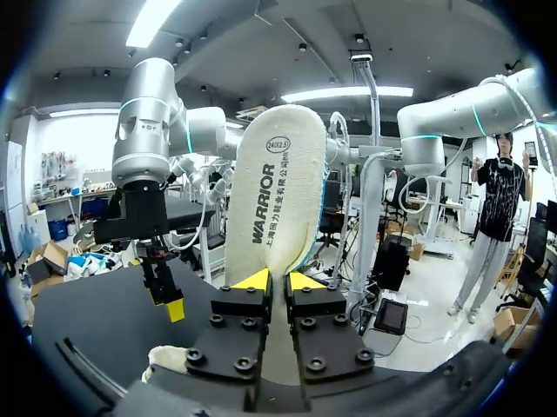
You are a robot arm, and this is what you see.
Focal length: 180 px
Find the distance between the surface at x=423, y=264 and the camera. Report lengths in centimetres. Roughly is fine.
about 194 cm
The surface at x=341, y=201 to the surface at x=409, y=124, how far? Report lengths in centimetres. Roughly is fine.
about 121 cm
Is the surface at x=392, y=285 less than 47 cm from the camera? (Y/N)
N
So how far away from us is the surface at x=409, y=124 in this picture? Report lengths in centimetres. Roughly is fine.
about 34 cm
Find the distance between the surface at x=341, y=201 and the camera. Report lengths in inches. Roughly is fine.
about 60 in
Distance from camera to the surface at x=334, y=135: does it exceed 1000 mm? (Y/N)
N
